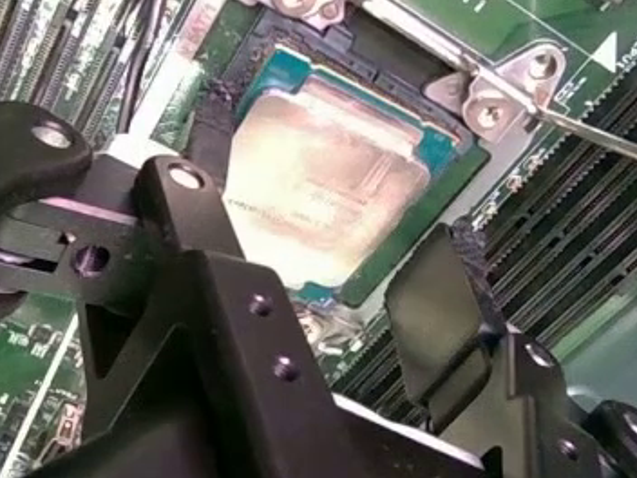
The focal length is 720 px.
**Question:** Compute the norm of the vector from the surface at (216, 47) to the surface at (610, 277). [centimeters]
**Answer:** 10.9 centimeters

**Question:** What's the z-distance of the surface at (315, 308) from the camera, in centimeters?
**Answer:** 17.7 centimeters

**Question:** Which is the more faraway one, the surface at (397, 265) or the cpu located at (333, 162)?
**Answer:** The surface at (397, 265)

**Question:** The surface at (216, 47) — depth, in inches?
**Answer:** 5.6 inches

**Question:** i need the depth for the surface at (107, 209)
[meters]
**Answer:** 0.103 meters

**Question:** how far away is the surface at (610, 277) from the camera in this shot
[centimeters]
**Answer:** 17.9 centimeters

